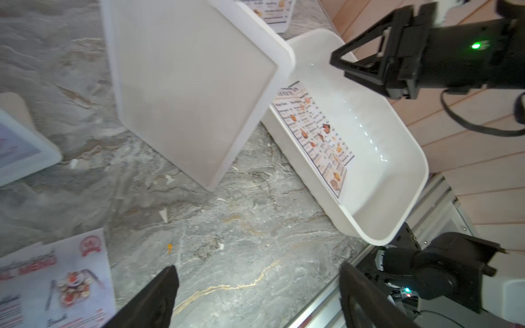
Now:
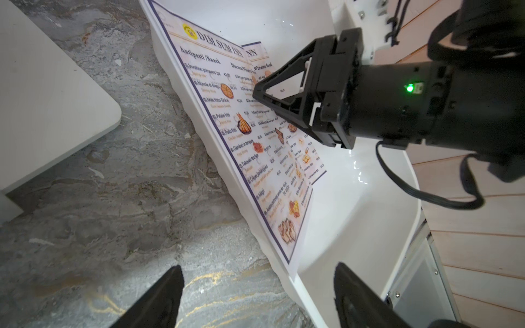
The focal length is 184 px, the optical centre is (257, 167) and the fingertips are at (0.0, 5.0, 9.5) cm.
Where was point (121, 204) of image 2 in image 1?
[246, 182]
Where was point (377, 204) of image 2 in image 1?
[398, 174]
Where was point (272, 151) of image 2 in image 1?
[319, 146]
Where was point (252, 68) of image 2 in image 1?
[299, 98]
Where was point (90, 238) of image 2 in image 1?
[237, 198]
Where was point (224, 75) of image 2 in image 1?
[290, 110]
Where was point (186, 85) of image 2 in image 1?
[280, 121]
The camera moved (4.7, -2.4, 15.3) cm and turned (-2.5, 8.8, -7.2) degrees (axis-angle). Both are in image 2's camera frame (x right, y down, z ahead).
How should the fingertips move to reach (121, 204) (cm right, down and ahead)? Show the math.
In image 1: (246, 182)
Lens distortion: small
Without the rotation = (246, 182) rotated by (2.5, -8.8, 7.2) degrees = (216, 171)
Shift in x = 216 − 121 = 95 px
Pixels from centre = 216 − 257 = -41 px
Depth = (focal length × move right − pixels from centre × move ahead) ÷ shift = (184 × 4.7 − (-41) × 15.3) ÷ 95 = (864.8 − (-627.3)) ÷ 95 = 1492.1 ÷ 95 = 15.7 cm
Right of the camera ≈ -11.6 cm
Down from the camera ≈ 3.0 cm
From the fingertips = (right, down, depth) − fingertips = (-11.6, 3.0, 15.7) − (0.0, 5.0, 9.5) = (-11.6, -2.0, 6.2) cm
Between the fingers? no
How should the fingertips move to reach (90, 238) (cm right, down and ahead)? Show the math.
In image 1: (237, 198)
Lens distortion: small
Without the rotation = (237, 198) rotated by (2.5, -8.8, 7.2) degrees = (205, 186)
Shift in x = 205 − 90 = 115 px
Pixels from centre = 205 − 257 = -52 px
Depth = (focal length × move right − pixels from centre × move ahead) ÷ shift = (184 × 4.7 − (-52) × 15.3) ÷ 115 = (864.8 − (-795.6)) ÷ 115 = 1660.4 ÷ 115 = 14.4 cm
Right of the camera ≈ -13.2 cm
Down from the camera ≈ 5.2 cm
From the fingertips = (right, down, depth) − fingertips = (-13.2, 5.2, 14.4) − (0.0, 5.0, 9.5) = (-13.2, 0.2, 4.9) cm
Between the fingers? no
